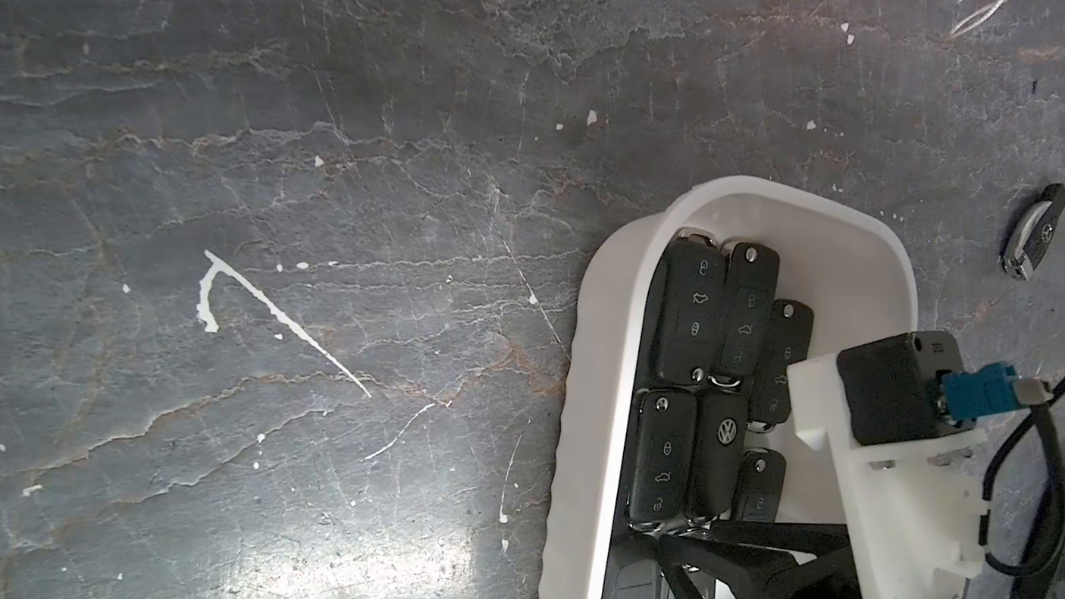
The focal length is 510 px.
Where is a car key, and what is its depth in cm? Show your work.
Pixel: (669, 409)
Endpoints: (653, 522), (670, 389)
Apparent span = √((670 − 653)² + (522 − 389)²) = 134 px
Physical span ≈ 6.3 cm
Depth = focal length × physical span ÷ apparent span = 510 × 6.3 ÷ 134 = 24.0 cm
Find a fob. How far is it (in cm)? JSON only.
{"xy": [790, 323], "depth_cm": 27.0}
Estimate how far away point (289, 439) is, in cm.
18.8
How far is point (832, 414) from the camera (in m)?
0.173
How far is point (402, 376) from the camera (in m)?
0.203
